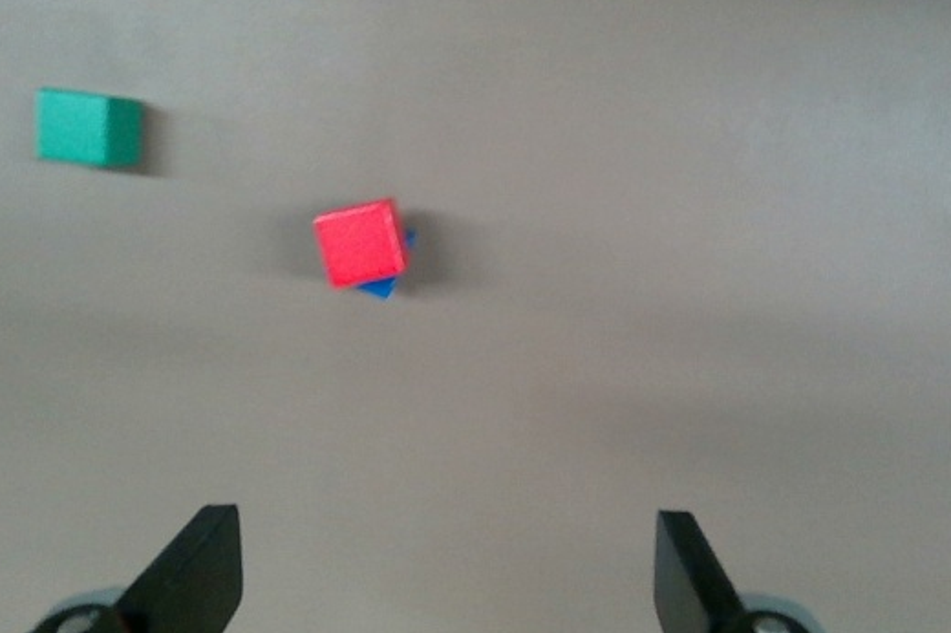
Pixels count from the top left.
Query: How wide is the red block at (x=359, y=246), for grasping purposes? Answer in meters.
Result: 0.058
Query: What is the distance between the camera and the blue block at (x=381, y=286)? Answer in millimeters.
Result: 519
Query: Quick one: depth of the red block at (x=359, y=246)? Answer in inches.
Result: 18.8
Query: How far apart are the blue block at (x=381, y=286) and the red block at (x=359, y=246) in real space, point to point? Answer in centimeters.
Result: 5.0
